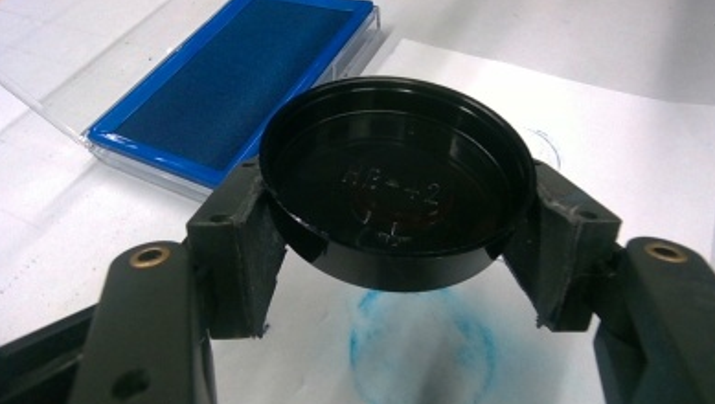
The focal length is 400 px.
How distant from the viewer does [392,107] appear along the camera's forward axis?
0.101 m

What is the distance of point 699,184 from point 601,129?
40 millimetres

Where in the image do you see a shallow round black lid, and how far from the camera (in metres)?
(396, 182), 0.092 metres

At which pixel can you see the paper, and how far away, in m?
[640, 155], 0.155 m

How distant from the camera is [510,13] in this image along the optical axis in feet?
0.715

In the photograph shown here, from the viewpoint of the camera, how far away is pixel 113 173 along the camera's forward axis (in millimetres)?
189

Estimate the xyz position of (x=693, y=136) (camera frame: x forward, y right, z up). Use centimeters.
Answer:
(15.6, 13.5, 2.6)

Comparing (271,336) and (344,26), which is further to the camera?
(344,26)

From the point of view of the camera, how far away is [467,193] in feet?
0.293

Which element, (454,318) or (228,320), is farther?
(454,318)

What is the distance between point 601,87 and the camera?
0.178 meters

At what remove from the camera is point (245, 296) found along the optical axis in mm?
74

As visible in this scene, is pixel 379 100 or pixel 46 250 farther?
pixel 46 250

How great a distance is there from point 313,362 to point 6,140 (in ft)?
0.693

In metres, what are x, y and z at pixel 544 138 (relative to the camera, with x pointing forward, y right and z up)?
(0.166, 0.079, 0.027)

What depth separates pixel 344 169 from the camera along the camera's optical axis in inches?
3.76

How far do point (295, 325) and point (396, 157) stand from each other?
0.236 ft

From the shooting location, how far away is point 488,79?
19.1 centimetres

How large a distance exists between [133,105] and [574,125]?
0.659 feet
